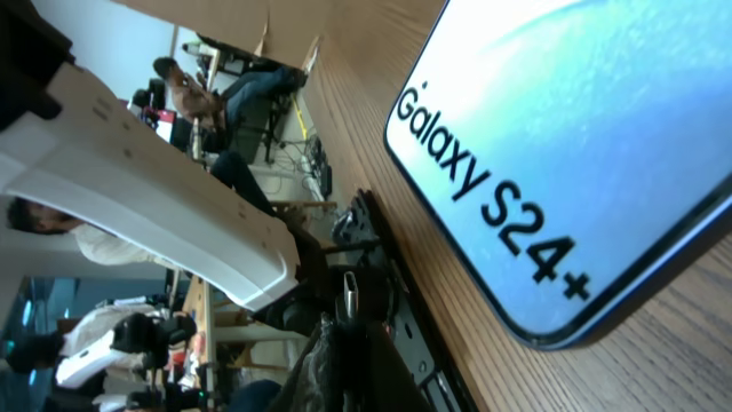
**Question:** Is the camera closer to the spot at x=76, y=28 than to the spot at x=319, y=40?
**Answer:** no

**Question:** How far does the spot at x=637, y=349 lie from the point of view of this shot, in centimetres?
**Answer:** 21.8cm

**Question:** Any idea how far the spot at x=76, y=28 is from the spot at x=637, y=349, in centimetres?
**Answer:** 400.0cm

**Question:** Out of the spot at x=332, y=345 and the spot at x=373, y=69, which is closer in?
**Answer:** the spot at x=332, y=345

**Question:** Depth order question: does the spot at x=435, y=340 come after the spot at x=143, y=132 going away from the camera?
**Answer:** yes

